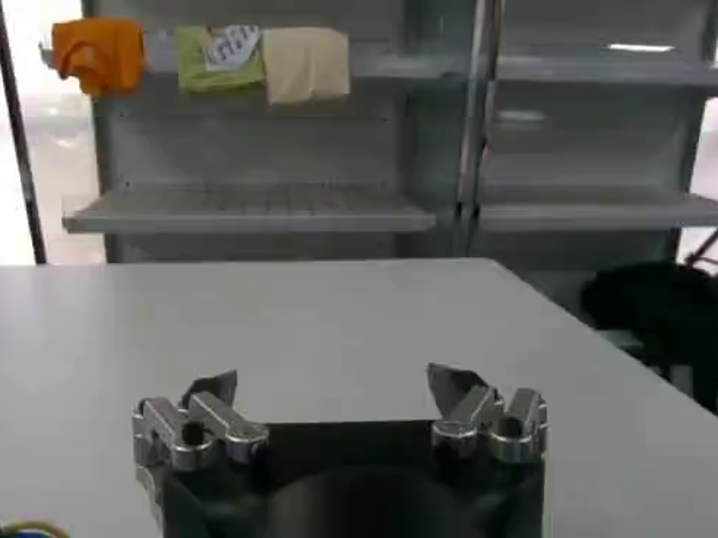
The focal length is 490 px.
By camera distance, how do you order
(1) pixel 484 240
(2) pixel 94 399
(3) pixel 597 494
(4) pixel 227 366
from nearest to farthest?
1. (3) pixel 597 494
2. (2) pixel 94 399
3. (4) pixel 227 366
4. (1) pixel 484 240

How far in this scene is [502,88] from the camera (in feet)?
5.035

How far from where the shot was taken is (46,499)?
252 millimetres

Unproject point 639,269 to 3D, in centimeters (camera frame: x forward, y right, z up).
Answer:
(151.0, 84.1, -0.3)

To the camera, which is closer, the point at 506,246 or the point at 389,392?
the point at 389,392

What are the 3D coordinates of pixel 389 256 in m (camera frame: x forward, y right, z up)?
(1.613, 0.098, 0.040)

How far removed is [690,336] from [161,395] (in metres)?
1.325

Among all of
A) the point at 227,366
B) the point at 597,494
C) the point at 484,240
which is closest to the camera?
the point at 597,494

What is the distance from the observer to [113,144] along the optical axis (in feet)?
4.606

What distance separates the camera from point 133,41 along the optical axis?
101.6cm

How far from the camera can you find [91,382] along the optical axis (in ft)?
1.181

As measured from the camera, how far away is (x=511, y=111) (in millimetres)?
1572

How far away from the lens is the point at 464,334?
478mm

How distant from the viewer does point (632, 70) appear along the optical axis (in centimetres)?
124.1

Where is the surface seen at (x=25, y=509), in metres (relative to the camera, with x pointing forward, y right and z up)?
(0.245, -0.180, -0.130)

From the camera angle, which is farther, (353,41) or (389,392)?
(353,41)

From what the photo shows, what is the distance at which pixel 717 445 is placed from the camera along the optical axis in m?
0.334

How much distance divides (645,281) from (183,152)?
141.2cm

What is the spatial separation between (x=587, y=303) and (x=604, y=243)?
26.8 cm

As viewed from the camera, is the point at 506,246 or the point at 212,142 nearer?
the point at 212,142

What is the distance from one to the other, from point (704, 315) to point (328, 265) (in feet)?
3.567

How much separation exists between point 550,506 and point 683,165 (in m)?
1.830

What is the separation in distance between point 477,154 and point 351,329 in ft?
2.471
